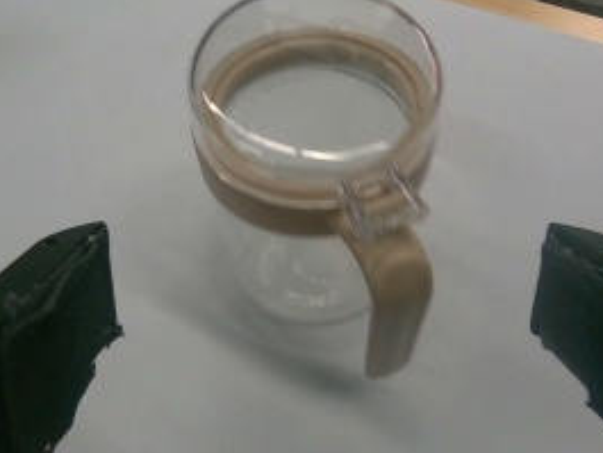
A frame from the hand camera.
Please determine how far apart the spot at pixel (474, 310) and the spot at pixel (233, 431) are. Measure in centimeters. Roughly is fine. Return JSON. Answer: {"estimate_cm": 11}
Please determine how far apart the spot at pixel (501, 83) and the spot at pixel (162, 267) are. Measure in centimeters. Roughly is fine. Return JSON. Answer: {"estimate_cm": 22}
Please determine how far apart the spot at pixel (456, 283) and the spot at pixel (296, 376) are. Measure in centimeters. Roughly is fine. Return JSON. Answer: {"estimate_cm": 8}
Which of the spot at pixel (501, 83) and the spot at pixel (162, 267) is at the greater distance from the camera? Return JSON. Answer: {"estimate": "spot at pixel (501, 83)"}
